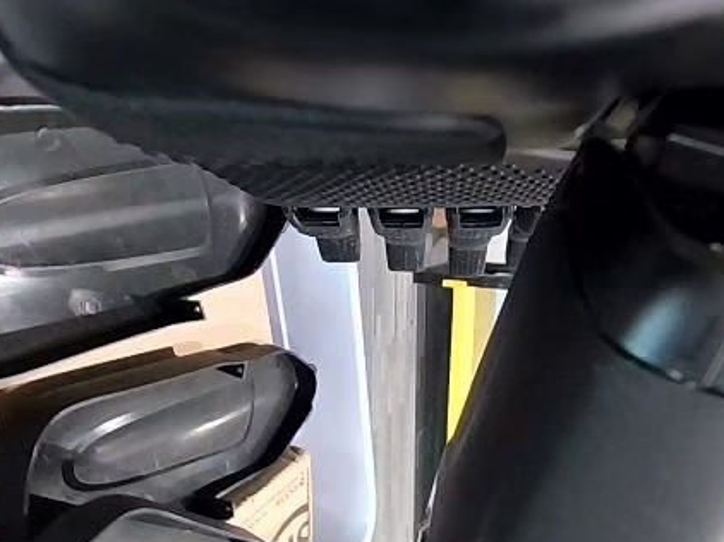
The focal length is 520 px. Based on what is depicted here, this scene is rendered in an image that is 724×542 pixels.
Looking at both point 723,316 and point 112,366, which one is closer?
point 723,316

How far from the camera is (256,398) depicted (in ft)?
1.62

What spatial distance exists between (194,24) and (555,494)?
0.216 feet

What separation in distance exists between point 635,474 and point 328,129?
0.05 m

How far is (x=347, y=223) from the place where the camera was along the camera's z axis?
0.483ft

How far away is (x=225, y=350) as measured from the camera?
1.573 feet

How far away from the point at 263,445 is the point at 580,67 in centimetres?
50.8

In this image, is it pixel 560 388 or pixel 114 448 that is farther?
pixel 114 448

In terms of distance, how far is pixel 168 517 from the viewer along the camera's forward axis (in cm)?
36.2

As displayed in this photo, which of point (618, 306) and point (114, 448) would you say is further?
point (114, 448)

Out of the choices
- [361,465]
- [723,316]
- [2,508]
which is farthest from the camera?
[361,465]

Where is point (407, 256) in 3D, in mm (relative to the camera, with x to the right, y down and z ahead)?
(15, -4, 165)

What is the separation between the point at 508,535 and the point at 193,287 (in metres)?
0.42

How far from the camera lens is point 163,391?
1.353ft

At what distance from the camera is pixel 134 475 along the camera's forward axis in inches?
16.05

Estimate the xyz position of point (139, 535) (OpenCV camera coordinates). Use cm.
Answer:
(-14.2, 17.2, 34.8)

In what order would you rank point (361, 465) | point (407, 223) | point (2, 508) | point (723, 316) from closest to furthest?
1. point (723, 316)
2. point (407, 223)
3. point (2, 508)
4. point (361, 465)

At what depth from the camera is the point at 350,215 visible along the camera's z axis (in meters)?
0.14

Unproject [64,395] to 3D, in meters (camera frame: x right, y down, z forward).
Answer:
(-0.196, 0.085, 0.375)

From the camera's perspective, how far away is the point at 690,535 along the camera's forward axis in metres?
0.06

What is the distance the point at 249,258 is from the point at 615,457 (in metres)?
0.46

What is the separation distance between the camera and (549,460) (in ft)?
0.20

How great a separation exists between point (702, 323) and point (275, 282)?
1.711 ft
